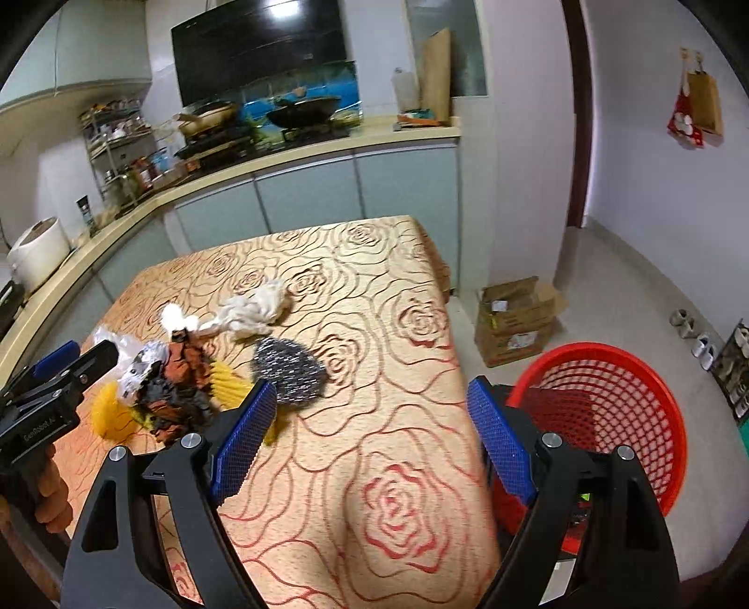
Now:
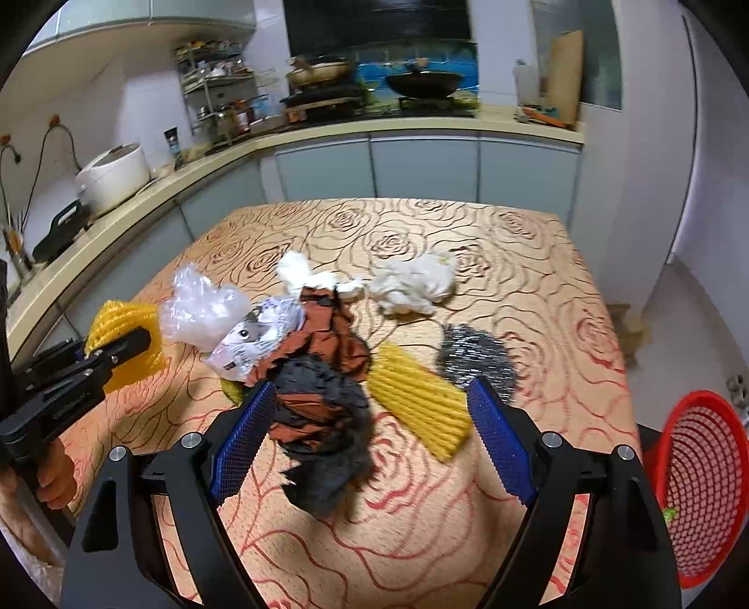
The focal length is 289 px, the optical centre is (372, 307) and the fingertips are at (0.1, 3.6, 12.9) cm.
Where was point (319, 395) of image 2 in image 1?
[164, 400]
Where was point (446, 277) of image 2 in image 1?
[274, 301]
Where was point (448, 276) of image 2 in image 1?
[276, 300]
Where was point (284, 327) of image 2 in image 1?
[154, 362]
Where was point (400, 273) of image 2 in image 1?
[235, 306]
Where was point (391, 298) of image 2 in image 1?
[232, 327]
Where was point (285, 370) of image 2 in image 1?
[149, 389]
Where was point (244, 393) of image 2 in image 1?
[142, 413]
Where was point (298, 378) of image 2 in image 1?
[155, 392]
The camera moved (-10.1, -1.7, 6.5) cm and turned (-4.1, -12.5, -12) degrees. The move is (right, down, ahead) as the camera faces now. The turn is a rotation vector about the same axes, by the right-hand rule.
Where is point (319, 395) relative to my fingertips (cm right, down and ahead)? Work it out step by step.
Match in image 1: (164, 400)
Lens distortion: too large to triangulate
Estimated depth ≈ 13.9 cm
Right of the camera ≈ -2.7 cm
Down from the camera ≈ 4.4 cm
From the fingertips = (right, down, depth) − fingertips = (-2.7, 4.4, 13.9) − (0.1, 3.6, 12.9) = (-2.8, 0.8, 1.0) cm
Would the fingertips close on that exact spot? maybe
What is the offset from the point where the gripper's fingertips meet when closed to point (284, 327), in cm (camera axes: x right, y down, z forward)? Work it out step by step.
Match in image 1: (154, 362)
Lens distortion: too large to triangulate
Estimated depth ≈ 19.1 cm
Right of the camera ≈ -6.0 cm
Down from the camera ≈ 1.4 cm
From the fingertips = (right, down, depth) − fingertips = (-6.0, 1.4, 19.1) − (0.1, 3.6, 12.9) = (-6.1, -2.2, 6.2) cm
Would the fingertips close on that exact spot? no
